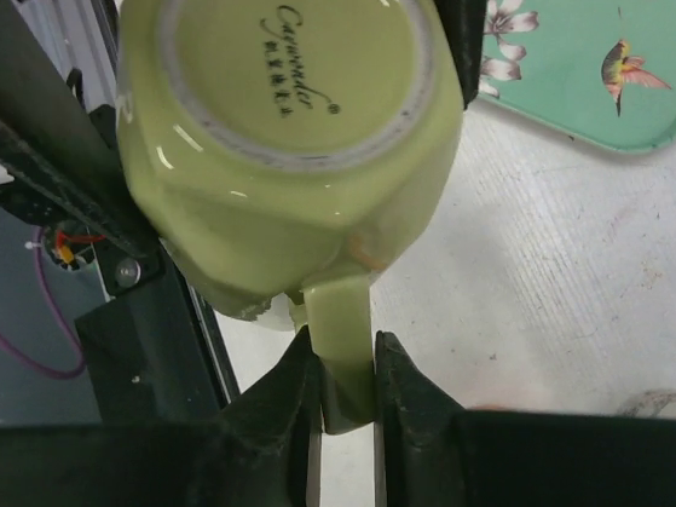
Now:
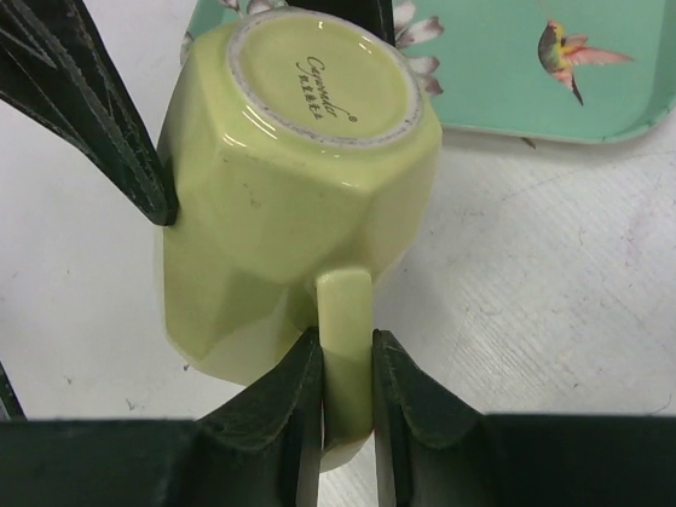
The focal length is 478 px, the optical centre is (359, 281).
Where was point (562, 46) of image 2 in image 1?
[623, 63]
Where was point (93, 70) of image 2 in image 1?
moved
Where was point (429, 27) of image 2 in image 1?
[528, 20]
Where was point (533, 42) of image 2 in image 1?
[602, 55]
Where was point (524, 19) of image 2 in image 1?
[602, 32]
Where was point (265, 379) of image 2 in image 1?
on the gripper
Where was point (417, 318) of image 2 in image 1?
[453, 239]
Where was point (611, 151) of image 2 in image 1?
[626, 157]
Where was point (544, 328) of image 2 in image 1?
[533, 267]
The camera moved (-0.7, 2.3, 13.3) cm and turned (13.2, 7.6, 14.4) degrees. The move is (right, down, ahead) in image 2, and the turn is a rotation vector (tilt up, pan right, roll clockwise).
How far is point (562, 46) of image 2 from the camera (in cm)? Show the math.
Same point in image 1: (623, 63)
Lens distortion: small
With the camera's turn undone = (623, 63) rotated by (-13.2, -7.6, -14.4) degrees = (488, 150)
Parallax in y = 150 - 46 = 104 px
Pixels from centre = 150 - 281 = -131 px
Depth = (focal length × move down - pixels from centre × move ahead) / parallax = (478 × 2.3 - (-131) × 13.3) / 104 = (1099.4 - (-1742.3)) / 104 = 2841.7 / 104 = 27.3 cm
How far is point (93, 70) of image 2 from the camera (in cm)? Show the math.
Same point in image 1: it moved, so can't triangulate
Depth by eye ≈ 9.4 cm
